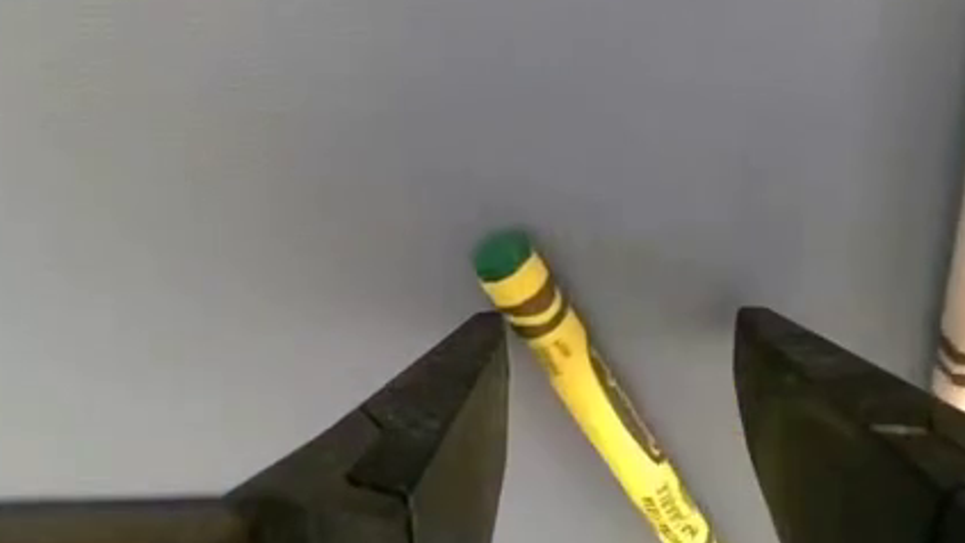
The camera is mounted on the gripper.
| end effector lateral offset to the yellow crayon at 596,400 (cm; count right as positive) | -0.3 |
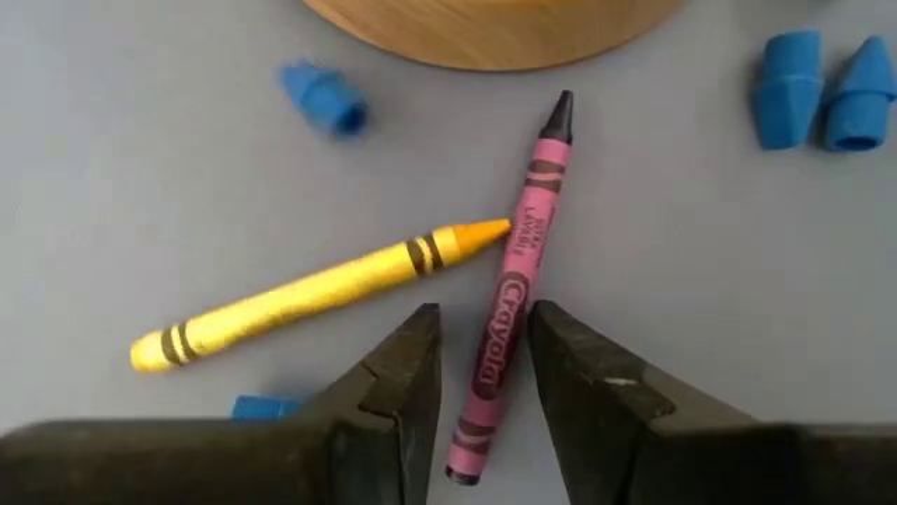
| end effector lateral offset to the purple crayon at 510,281 (cm; use signs: + is right) | 0.4 |
